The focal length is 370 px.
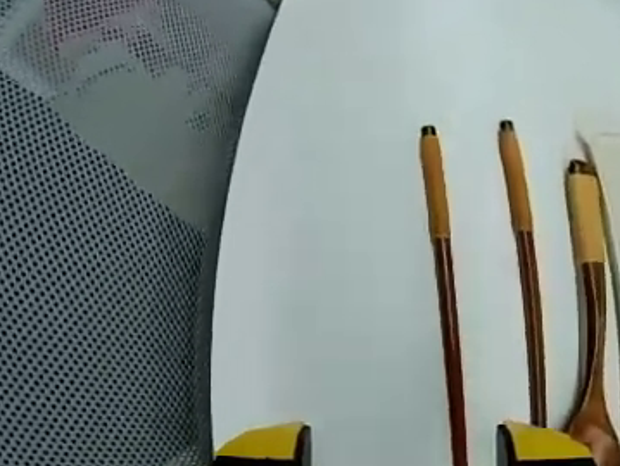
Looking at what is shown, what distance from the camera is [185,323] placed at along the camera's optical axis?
190 mm

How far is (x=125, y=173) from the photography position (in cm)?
18.0

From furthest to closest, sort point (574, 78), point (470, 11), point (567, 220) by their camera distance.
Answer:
point (470, 11), point (574, 78), point (567, 220)

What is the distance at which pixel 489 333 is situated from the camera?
0.132m

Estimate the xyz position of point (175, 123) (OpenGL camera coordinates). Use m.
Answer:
(-0.085, 0.067, -0.207)

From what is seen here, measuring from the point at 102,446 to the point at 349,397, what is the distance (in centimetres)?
12.8

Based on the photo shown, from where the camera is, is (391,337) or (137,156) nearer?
(391,337)

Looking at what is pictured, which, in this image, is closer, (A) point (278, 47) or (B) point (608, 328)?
(B) point (608, 328)

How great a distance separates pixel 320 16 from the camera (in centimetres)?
24.5

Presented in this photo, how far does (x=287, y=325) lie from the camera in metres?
0.160

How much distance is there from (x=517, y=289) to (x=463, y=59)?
0.143 metres

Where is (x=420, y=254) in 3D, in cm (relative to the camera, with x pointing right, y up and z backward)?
(4.8, -0.9, -15.4)

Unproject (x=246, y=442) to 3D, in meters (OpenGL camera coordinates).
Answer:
(-0.021, -0.058, -0.091)

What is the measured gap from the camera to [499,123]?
16.6 cm

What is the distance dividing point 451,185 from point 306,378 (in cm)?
11.0

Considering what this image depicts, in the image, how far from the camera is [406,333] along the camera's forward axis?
14.3 cm

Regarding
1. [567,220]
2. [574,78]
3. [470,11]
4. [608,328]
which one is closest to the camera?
[608,328]

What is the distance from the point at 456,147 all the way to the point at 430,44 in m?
0.086

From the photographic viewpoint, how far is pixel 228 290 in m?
0.175

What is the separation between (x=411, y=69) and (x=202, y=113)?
0.132m

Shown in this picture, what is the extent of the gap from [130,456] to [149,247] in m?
0.110

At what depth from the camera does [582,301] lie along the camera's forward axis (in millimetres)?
123

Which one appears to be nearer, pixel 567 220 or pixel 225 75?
pixel 567 220
